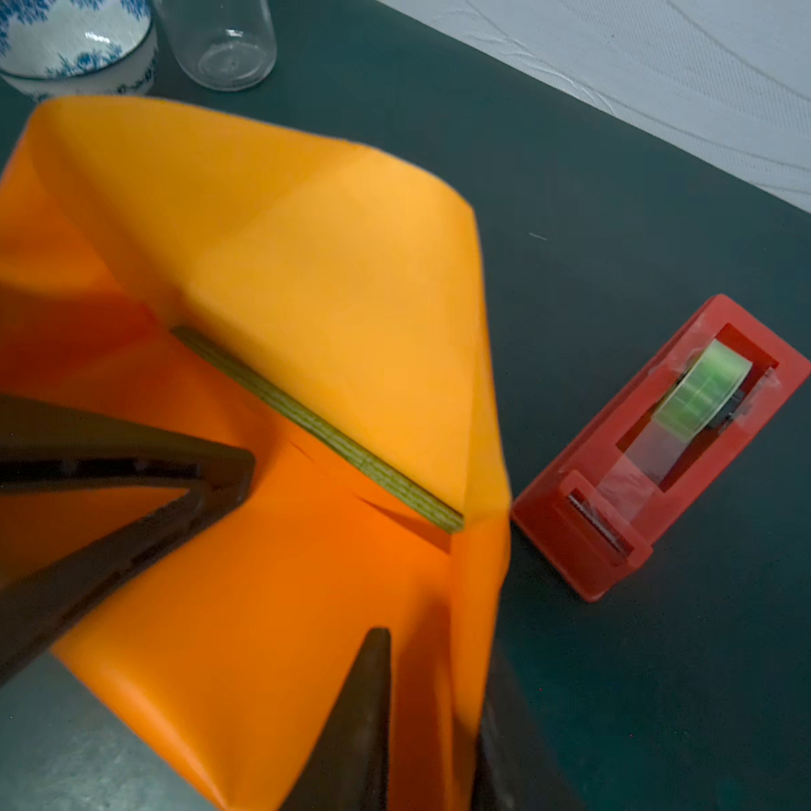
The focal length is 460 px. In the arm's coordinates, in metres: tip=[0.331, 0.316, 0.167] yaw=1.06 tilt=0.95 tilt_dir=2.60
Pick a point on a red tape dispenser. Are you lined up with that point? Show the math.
Red tape dispenser: pixel (664, 450)
Where the gripper would land if lowered vertically: (407, 648)
Gap right in the image: about 0.115 m
Gap up in the image: about 0.075 m
Image right, in the arm's axes = (cos(yaw), sin(yaw)) = (cos(1.06), sin(1.06)) = (0.489, 0.872)
Image up, in the arm's axes = (-sin(yaw), cos(yaw)) = (-0.872, 0.489)
Move = gap right * image right + gap up * image up = 0.115 * (0.489, 0.872) + 0.075 * (-0.872, 0.489) = (-0.009, 0.137) m
Goal = tip + move = (0.331, 0.316) + (-0.009, 0.137) = (0.322, 0.453) m
Length of the move = sqrt((-0.009)^2 + 0.137^2) = 0.137 m
Lined up (within 0.02 m)? 0.137 >= 0.02, so no
